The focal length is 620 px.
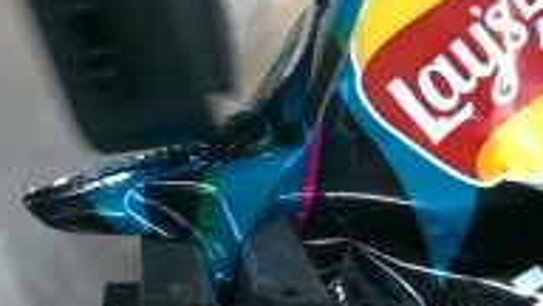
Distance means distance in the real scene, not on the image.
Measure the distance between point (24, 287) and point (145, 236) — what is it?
79 millimetres

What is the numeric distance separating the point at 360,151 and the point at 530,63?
0.098 ft

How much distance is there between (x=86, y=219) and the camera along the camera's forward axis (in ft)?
0.297

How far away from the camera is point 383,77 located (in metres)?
0.095

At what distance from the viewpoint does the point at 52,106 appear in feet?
0.586

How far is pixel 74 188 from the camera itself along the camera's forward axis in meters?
0.090

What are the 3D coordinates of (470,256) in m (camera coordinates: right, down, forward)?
(0.029, 0.016, 0.099)

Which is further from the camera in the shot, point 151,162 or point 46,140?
point 46,140

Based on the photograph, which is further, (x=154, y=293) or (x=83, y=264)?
(x=83, y=264)

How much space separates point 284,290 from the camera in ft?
0.255

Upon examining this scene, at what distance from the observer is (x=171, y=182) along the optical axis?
0.298 ft

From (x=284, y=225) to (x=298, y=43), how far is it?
0.029 metres

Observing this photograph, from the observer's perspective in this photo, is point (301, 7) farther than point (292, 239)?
Yes

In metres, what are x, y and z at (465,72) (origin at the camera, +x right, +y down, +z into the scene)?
(0.028, -0.012, 0.099)

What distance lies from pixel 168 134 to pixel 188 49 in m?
0.014

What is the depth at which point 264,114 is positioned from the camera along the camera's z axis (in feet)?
0.320

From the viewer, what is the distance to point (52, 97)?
0.590 feet

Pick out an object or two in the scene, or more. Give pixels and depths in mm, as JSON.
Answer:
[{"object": "chip packet", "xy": [462, 199], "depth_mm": 97}]
